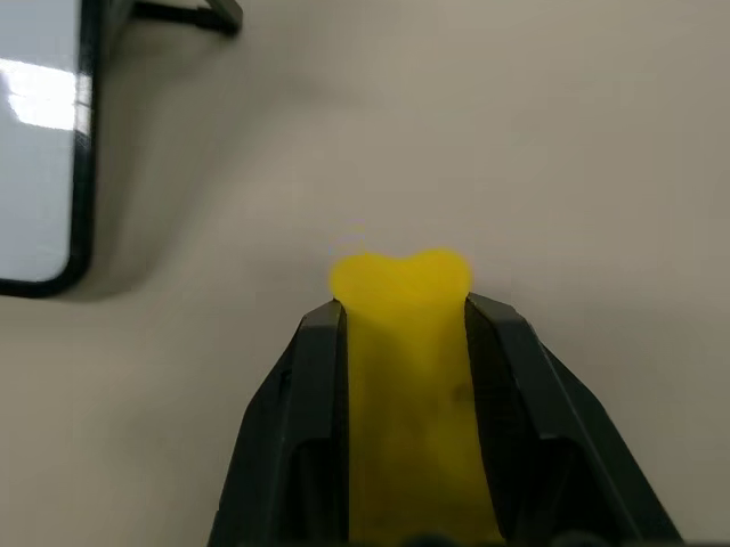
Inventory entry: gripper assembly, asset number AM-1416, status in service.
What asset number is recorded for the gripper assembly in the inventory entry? AM-1416
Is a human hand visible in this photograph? No, there is no human hand visible in the photograph.
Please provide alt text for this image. A yellow object is held between two black gripper fingers above a plain, pale surface.
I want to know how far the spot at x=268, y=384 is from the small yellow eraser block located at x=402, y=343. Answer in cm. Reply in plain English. From the spot at x=268, y=384 to the small yellow eraser block located at x=402, y=343 it is 3.3 cm.
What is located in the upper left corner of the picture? It is a pale, glossy panel with a black border and a rounded corner.
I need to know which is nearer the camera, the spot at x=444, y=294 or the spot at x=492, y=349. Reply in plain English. Weighing the spot at x=444, y=294 against the spot at x=492, y=349 for camera distance, the nearer is the spot at x=492, y=349.
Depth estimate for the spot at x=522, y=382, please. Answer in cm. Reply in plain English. From the viewpoint of this photo, the spot at x=522, y=382 is 6.7 cm away.
